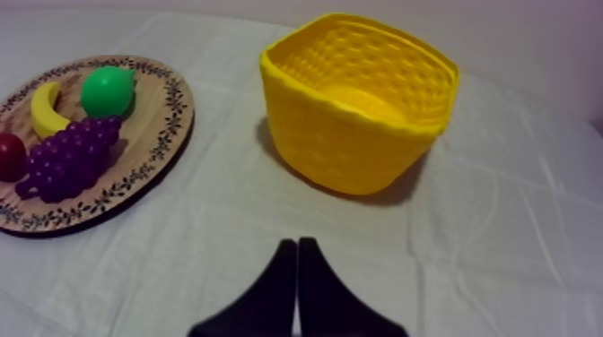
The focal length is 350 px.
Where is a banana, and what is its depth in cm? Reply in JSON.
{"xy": [48, 122], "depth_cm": 29.8}
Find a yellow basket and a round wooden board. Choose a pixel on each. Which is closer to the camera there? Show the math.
Yellow basket: pixel (361, 83), depth ≈ 47.2 cm
Round wooden board: pixel (155, 127), depth ≈ 35.2 cm
Comparison: 35.2 < 47.2
Closer: round wooden board
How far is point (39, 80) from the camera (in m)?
0.380
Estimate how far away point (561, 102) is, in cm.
63.0
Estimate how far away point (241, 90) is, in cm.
43.9
